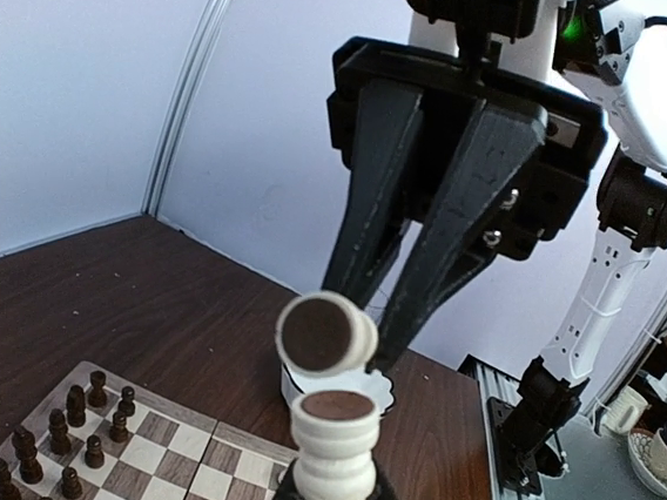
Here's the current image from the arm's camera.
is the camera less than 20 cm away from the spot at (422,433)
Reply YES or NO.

NO

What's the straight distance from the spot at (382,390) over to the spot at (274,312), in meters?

~0.216 m

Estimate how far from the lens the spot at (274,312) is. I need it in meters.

~0.588 m

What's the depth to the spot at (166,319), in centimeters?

~46.2 cm

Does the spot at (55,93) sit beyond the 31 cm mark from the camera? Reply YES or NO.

YES

